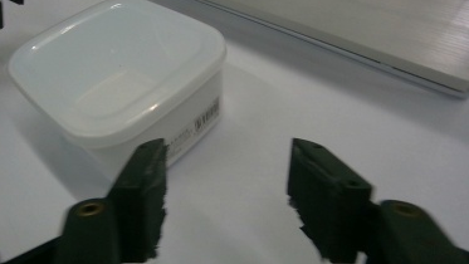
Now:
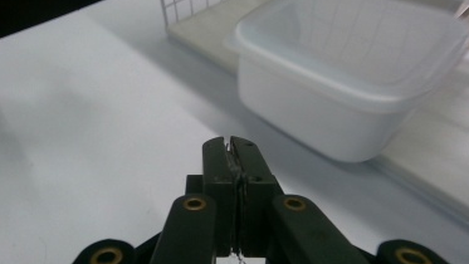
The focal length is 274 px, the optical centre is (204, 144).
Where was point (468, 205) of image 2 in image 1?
[377, 50]
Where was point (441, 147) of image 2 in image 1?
[361, 21]
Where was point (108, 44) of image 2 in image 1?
out of view
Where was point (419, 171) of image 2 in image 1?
[345, 36]
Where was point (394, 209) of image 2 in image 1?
[330, 67]
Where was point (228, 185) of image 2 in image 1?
on the gripper
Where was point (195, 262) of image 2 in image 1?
on the gripper
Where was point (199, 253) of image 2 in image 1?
on the gripper
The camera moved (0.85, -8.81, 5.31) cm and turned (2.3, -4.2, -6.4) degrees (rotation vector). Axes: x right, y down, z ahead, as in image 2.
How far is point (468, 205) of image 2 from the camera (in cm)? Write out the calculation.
In image 1: (377, 50)
Lens distortion: small
Corrected for the turn = (377, 50) rotated by (-2.3, 4.2, 6.4) degrees = (414, 79)
Shift in y = 79 - 205 = -126 px
Pixels from centre = 79 - 144 = -65 px
Depth = (focal length * move down - pixels from centre * move ahead) / shift = (274 * (-8.81) - (-65) * 5.31) / (-126) = (-2413.94 - (-345.15)) / (-126) = -2068.79 / (-126) = 16.4 cm
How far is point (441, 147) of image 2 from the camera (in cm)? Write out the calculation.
In image 1: (361, 21)
Lens distortion: small
Corrected for the turn = (361, 21) rotated by (-2.3, 4.2, 6.4) degrees = (399, 48)
Shift in y = 48 - 147 = -99 px
Pixels from centre = 48 - 144 = -96 px
Depth = (focal length * move down - pixels from centre * move ahead) / shift = (274 * (-8.81) - (-96) * 5.31) / (-99) = (-2413.94 - (-509.76)) / (-99) = -1904.18 / (-99) = 19.2 cm
